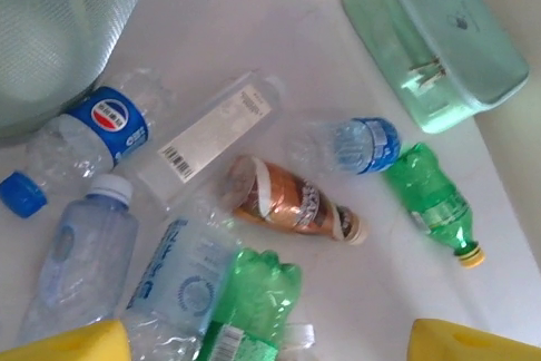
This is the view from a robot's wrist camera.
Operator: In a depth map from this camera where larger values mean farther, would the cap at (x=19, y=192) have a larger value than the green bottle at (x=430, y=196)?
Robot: no
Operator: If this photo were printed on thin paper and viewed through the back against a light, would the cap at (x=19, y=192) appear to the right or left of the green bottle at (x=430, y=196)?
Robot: right
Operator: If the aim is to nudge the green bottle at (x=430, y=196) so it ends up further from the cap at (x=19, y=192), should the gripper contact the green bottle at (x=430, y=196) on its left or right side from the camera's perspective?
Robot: left
